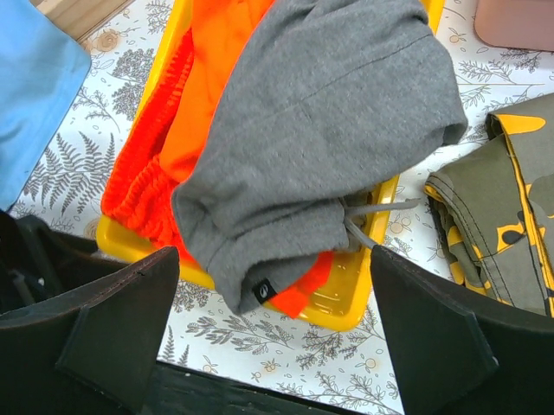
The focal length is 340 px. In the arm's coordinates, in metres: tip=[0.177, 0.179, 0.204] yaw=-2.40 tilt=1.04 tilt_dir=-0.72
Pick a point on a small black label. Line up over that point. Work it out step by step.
Small black label: pixel (262, 290)
Where the gripper would land: (294, 258)
Offset right in the image ≈ -0.025 m
Offset up in the image ≈ -0.021 m
Image right, in the arm's axes = (cos(yaw), sin(yaw)) = (cos(-2.40), sin(-2.40)) = (-0.737, -0.675)
Image up, in the arm's axes = (-sin(yaw), cos(yaw)) = (0.675, -0.737)
Move = offset right × image right + offset up × image up = -0.025 × (-0.737, -0.675) + (-0.021) × (0.675, -0.737) = (0.004, 0.032) m
Goal = tip + move = (0.177, 0.179) + (0.004, 0.032) = (0.181, 0.211) m
Length of the move = √(0.004² + 0.032²) = 0.032 m
Lined up before the move (within 0.02 m)? 0.032 ≥ 0.02, so no
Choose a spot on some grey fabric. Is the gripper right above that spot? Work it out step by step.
Grey fabric: pixel (339, 98)
Where the gripper would land: (294, 258)
Offset right in the image ≈ 0.030 m
Offset up in the image ≈ 0.089 m
Image right, in the arm's axes = (cos(yaw), sin(yaw)) = (cos(-2.40), sin(-2.40)) = (-0.737, -0.675)
Image up, in the arm's axes = (-sin(yaw), cos(yaw)) = (0.675, -0.737)
Move = offset right × image right + offset up × image up = 0.030 × (-0.737, -0.675) + 0.089 × (0.675, -0.737) = (0.038, -0.086) m
Goal = tip + move = (0.177, 0.179) + (0.038, -0.086) = (0.215, 0.093) m
Length of the move = √(0.038² + (-0.086)²) = 0.094 m
Lined up (within 0.02 m)? 0.094 ≥ 0.02, so no
